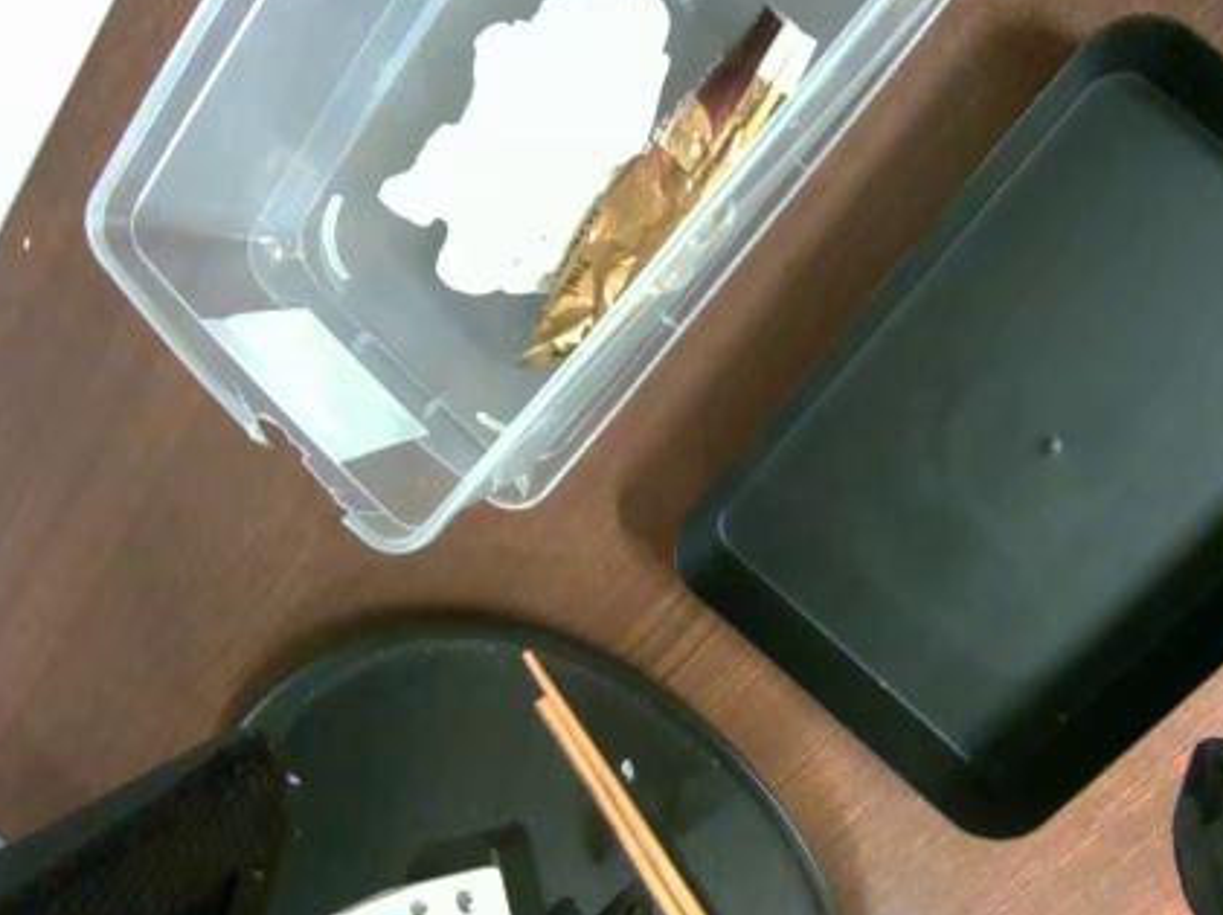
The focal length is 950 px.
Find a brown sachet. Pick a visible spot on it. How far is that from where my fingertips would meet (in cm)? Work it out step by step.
Where the fingertips would meet: at (721, 784), depth ≈ 9.5 cm
Brown sachet: at (678, 169), depth ≈ 37.1 cm
Forward = object depth - fingertip depth = 37.1 - 9.5 = 27.6 cm
Right of the fingertips ≈ -1.8 cm
Down from the fingertips ≈ -14.0 cm
Straight-line distance = √(forward² + right² + down²) = √(27.6² + (-1.8)² + (-14.0)²) = 31.0 cm
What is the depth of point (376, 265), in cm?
44.2
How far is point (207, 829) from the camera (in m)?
0.08
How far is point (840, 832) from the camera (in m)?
0.43
